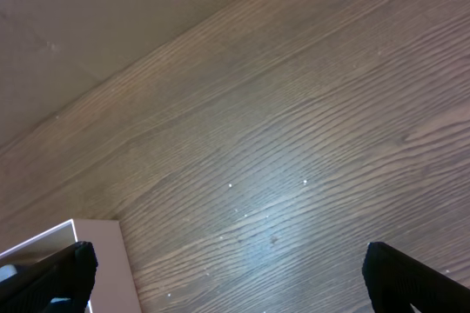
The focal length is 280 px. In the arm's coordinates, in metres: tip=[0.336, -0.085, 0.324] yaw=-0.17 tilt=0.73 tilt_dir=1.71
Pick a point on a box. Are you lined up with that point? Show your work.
Box: at (115, 299)
Going straight down, the gripper lands at: (287, 237)
Gap right in the picture ≈ -0.240 m
Gap up in the picture ≈ -0.089 m
Picture right, in the arm's axes = (cos(yaw), sin(yaw)) = (cos(-0.17), sin(-0.17)) = (0.986, -0.169)
Picture up, in the arm's axes = (-sin(yaw), cos(yaw)) = (0.169, 0.986)
Move = gap right · picture right + gap up · picture up = -0.240 · (0.986, -0.169) + (-0.089) · (0.169, 0.986) = (-0.252, -0.047) m
New position = tip + move = (0.336, -0.085) + (-0.252, -0.047) = (0.084, -0.132) m
Distance to move = √((-0.252)² + (-0.047)²) = 0.256 m
Lined up (within 0.02 m)? 0.256 ≥ 0.02, so no
